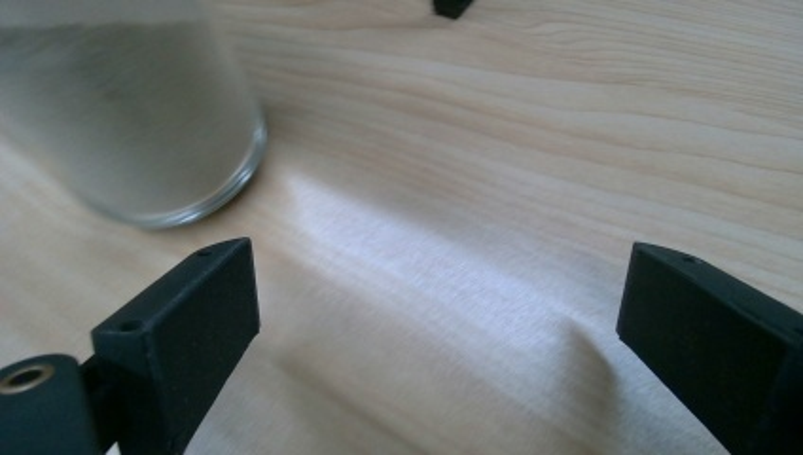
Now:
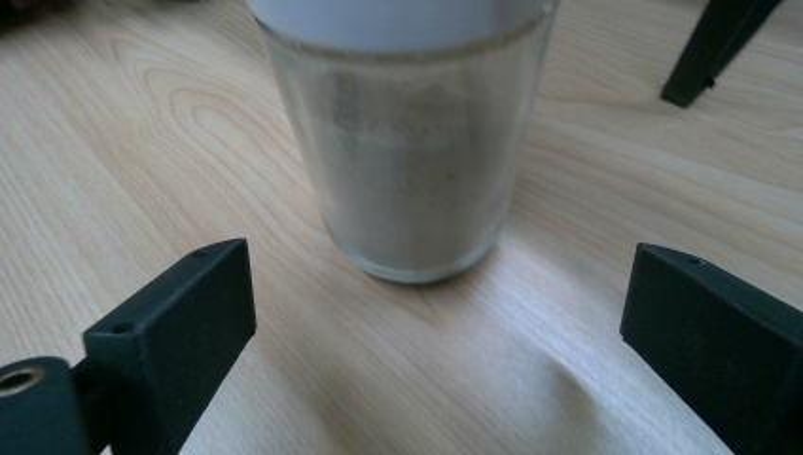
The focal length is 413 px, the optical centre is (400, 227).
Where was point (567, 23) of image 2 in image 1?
out of view
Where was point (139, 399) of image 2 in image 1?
on the gripper
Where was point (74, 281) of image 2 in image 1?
out of view
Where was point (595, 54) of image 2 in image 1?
out of view
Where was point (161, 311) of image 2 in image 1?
on the gripper
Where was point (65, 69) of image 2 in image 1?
out of view
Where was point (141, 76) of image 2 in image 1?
out of view
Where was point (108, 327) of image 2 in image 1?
on the gripper
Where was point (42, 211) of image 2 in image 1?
out of view
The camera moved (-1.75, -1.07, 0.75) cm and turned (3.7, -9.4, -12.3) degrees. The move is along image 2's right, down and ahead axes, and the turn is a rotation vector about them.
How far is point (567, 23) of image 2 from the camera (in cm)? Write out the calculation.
Same point in image 1: out of view, so can't triangulate
Depth by eye: about 25.3 cm
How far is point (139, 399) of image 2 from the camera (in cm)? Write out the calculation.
Same point in image 1: it moves with the camera, so can't triangulate
Depth by eye: about 6.0 cm
